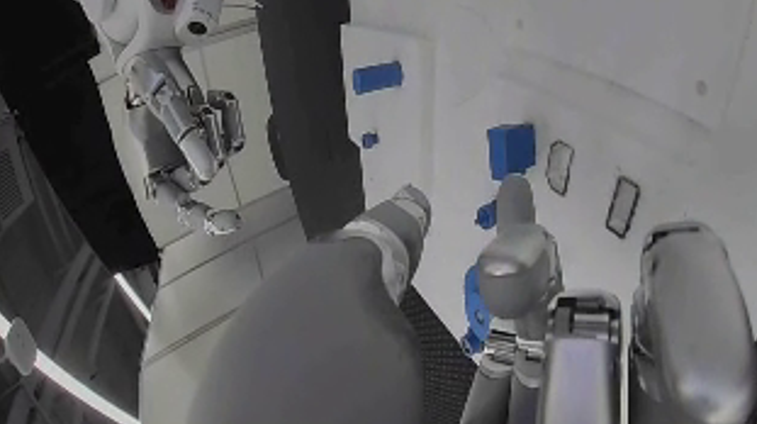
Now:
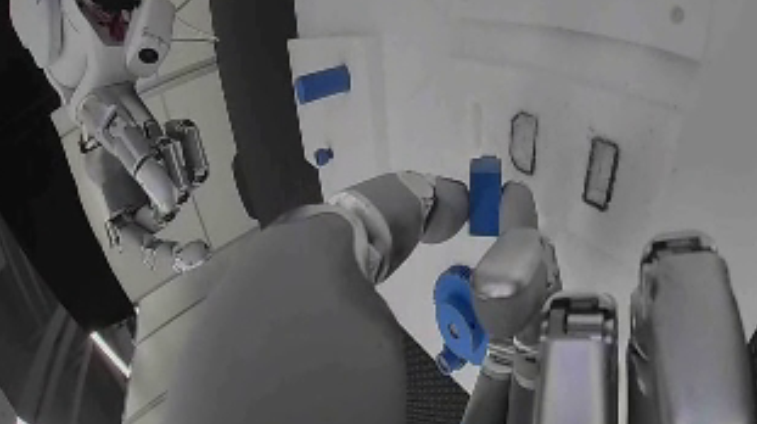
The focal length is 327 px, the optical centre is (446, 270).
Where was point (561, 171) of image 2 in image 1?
[588, 198]
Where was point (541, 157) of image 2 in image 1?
[573, 182]
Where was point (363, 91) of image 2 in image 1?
[414, 89]
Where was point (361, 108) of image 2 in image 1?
[411, 104]
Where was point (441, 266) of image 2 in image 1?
[471, 260]
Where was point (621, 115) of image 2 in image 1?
[645, 163]
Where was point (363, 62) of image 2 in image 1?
[416, 62]
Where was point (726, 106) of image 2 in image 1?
[735, 171]
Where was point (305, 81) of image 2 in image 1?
[361, 73]
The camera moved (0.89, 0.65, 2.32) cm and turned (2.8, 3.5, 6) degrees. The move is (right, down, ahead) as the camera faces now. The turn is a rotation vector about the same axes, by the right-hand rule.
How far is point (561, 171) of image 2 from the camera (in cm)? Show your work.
Match in image 1: (588, 198)
Lens distortion: too large to triangulate
Estimated depth: about 13.0 cm
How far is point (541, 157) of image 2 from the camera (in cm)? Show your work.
Match in image 1: (573, 182)
Lens distortion: too large to triangulate
Estimated depth: about 13.4 cm
